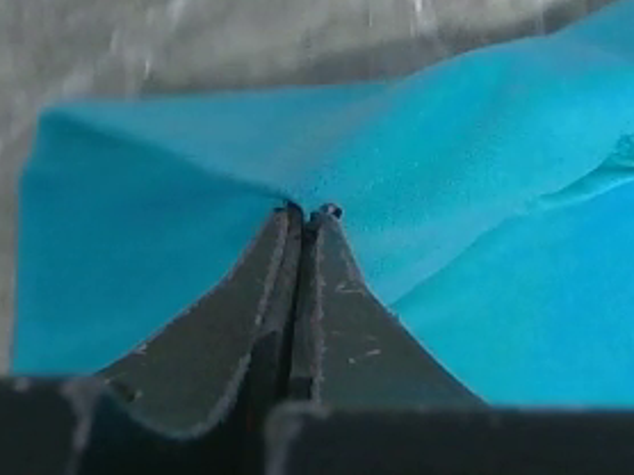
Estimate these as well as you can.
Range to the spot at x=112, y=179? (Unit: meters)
0.243 meters or so.
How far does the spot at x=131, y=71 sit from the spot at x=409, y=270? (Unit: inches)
3.9 inches or so.
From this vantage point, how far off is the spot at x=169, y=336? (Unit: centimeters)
Somewhere near 9.4 centimeters.
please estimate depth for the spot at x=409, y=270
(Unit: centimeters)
Looks like 26.9 centimeters.
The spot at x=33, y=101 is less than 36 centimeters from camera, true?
yes
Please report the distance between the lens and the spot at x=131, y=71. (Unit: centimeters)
Estimated at 24.5 centimeters.
